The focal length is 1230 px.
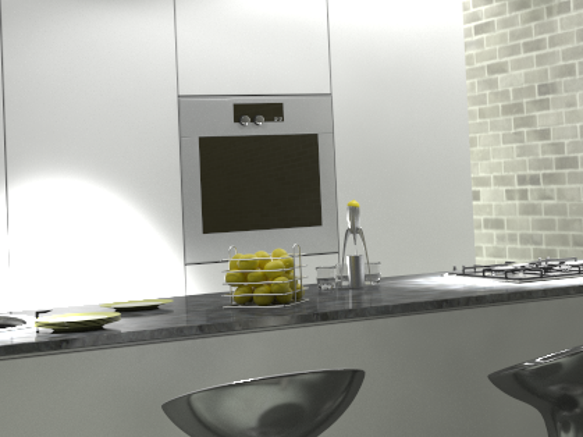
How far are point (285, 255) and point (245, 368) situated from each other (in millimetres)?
470

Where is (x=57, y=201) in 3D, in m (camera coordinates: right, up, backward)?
(-0.91, 0.07, -5.00)

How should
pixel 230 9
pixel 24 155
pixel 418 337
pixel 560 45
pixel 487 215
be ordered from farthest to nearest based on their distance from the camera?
pixel 487 215 > pixel 560 45 > pixel 230 9 > pixel 24 155 > pixel 418 337

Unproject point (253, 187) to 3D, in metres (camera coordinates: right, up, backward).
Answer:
(-0.16, 0.14, -5.31)

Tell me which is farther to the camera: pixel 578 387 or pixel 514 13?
pixel 514 13

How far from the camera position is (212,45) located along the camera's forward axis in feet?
17.2

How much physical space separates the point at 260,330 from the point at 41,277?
1.90 meters

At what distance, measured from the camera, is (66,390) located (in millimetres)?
3101

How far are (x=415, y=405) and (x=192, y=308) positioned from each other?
714mm

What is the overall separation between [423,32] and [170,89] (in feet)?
4.07

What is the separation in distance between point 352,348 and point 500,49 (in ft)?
14.5

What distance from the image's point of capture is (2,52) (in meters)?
4.93

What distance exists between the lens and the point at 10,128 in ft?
16.2

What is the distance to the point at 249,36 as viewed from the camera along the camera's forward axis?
5303 mm

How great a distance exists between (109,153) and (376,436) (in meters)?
2.10

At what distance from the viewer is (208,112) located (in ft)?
17.2

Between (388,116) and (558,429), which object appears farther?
(388,116)

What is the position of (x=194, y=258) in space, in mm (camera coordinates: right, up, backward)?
(-398, -161, -5212)

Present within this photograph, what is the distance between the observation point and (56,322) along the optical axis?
10.5 ft

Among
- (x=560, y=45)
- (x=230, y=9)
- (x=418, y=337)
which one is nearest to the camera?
(x=418, y=337)

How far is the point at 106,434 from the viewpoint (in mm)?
3138

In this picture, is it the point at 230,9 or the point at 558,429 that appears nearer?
the point at 558,429

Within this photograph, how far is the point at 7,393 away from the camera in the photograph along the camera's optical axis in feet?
10.00
